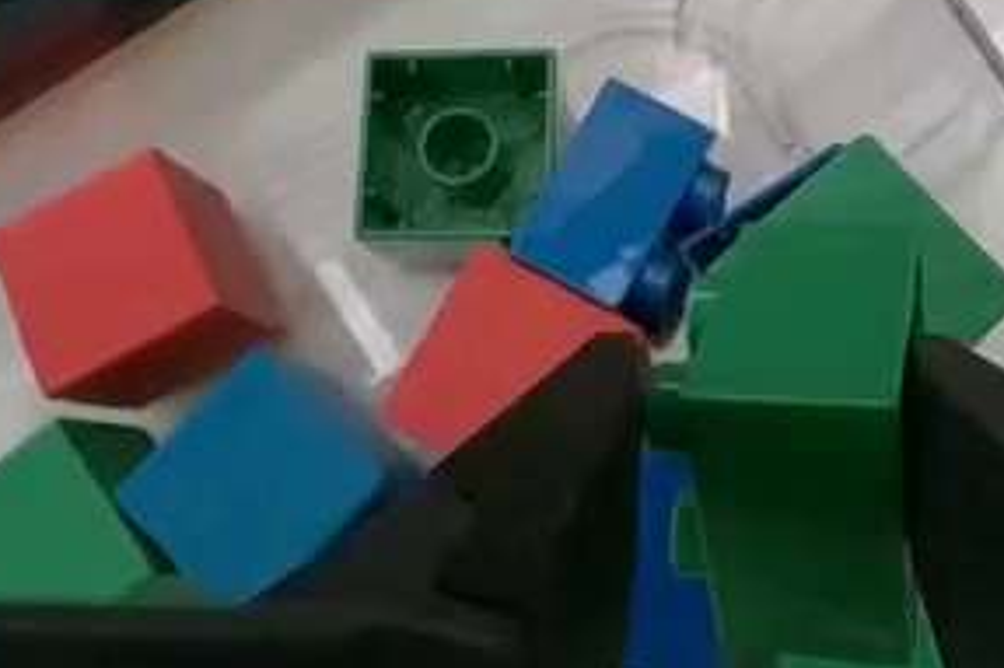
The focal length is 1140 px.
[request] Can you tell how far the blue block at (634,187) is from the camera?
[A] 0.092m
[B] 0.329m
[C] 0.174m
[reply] [C]
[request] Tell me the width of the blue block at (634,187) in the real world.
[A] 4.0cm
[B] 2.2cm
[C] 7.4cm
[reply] [B]
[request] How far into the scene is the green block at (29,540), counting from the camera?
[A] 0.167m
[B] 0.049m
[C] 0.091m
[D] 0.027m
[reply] [A]
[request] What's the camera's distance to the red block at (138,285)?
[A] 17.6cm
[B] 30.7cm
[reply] [A]
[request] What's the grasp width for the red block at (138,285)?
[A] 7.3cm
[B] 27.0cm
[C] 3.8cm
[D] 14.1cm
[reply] [C]
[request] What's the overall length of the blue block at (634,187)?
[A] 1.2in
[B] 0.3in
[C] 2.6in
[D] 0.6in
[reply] [A]
